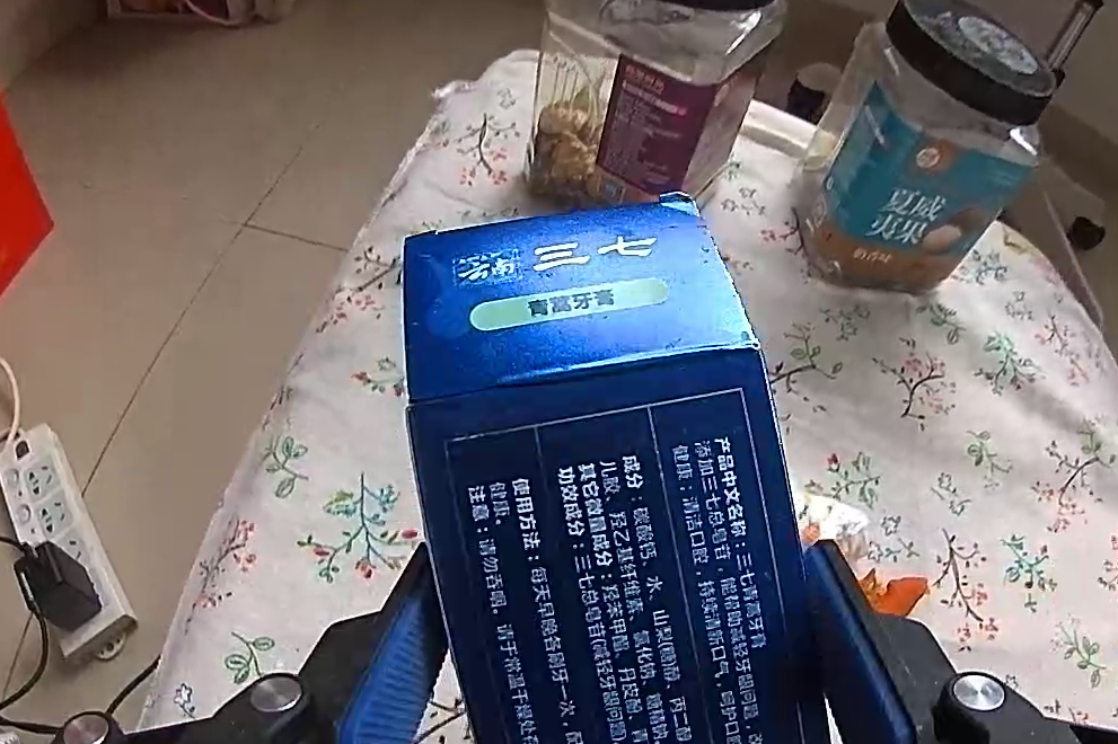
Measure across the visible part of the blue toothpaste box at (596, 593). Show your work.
Actual span ≈ 5.6 cm
Edge pixels: (442, 617), (805, 561)
Span in the image = √((805 − 442)² + (617 − 561)²) = 367 px
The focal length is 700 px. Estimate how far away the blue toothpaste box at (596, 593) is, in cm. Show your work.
Depth = focal length × actual span ÷ span in the image = 700 × 5.6 ÷ 367 = 10.7 cm
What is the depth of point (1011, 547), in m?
0.318
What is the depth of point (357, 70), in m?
0.835
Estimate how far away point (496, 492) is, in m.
0.101
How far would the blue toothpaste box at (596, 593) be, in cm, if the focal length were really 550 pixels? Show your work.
Depth = focal length × actual span ÷ span in the image = 550 × 5.6 ÷ 367 = 8.4 cm
